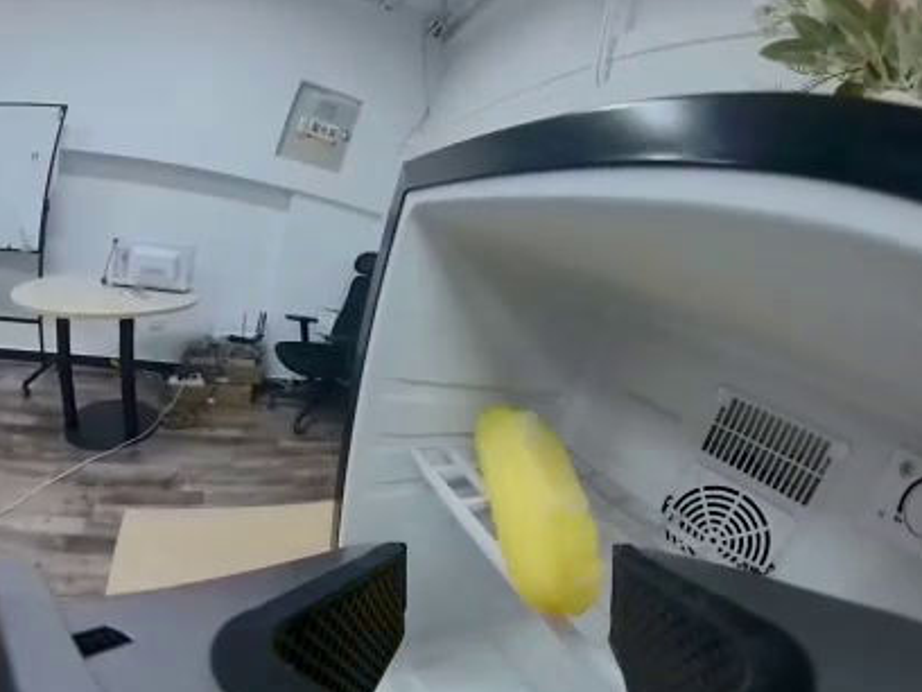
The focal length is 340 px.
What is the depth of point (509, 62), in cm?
148.9
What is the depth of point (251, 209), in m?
1.918
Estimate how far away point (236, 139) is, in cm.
165.3
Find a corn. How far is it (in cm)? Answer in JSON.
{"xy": [534, 503], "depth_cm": 13.5}
